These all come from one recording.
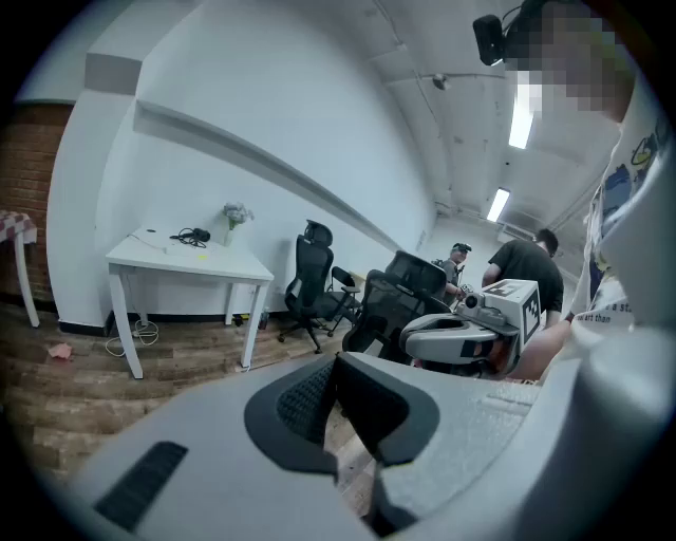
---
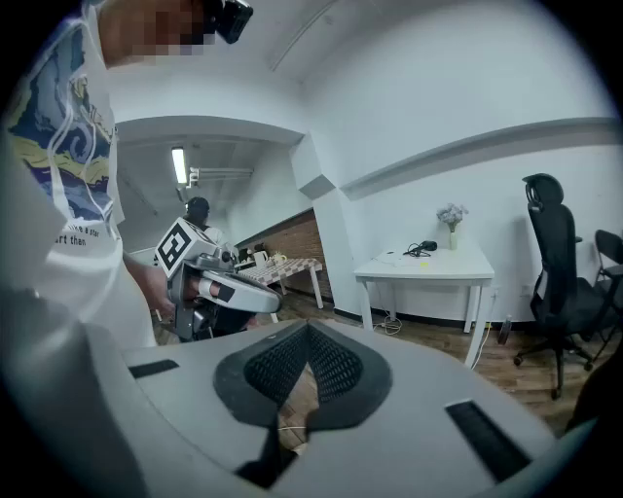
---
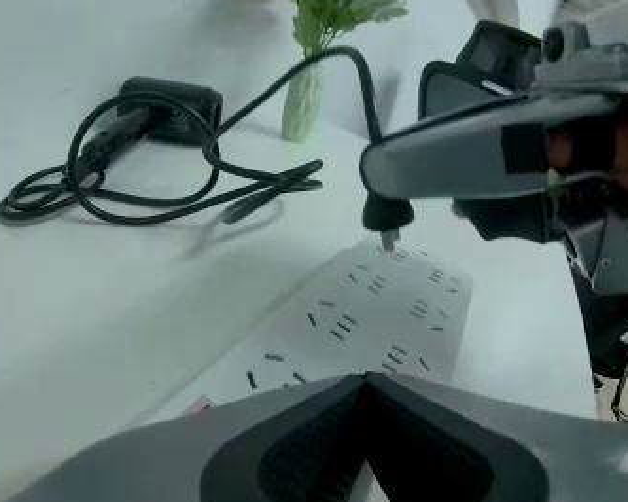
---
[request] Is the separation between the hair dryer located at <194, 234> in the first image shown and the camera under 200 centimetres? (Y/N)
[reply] Y
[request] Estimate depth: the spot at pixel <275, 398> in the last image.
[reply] Somewhere near 10 centimetres.
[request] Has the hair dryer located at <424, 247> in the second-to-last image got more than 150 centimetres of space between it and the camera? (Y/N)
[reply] N
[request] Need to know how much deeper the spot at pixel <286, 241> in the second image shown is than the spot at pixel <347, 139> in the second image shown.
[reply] Roughly 158 centimetres.
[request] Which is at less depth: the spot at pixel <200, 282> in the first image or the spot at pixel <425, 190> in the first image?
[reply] The spot at pixel <200, 282> in the first image.
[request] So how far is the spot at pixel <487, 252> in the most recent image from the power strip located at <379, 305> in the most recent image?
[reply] approx 23 centimetres
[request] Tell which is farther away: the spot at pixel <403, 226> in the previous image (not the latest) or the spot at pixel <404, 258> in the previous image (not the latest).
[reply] the spot at pixel <403, 226> in the previous image (not the latest)
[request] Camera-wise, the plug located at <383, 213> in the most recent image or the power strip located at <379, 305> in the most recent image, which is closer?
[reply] The plug.
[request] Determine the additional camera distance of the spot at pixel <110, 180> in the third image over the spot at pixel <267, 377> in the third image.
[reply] By about 14 centimetres.
